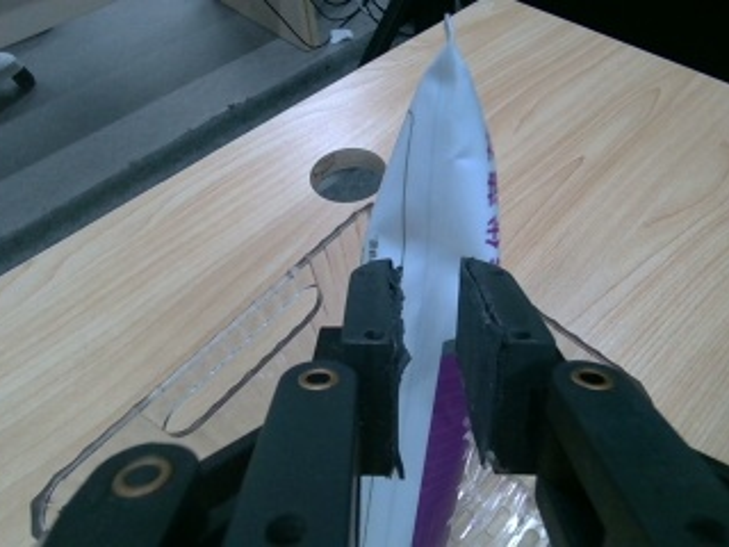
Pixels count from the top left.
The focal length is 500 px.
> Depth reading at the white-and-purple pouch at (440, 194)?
About 8.3 cm
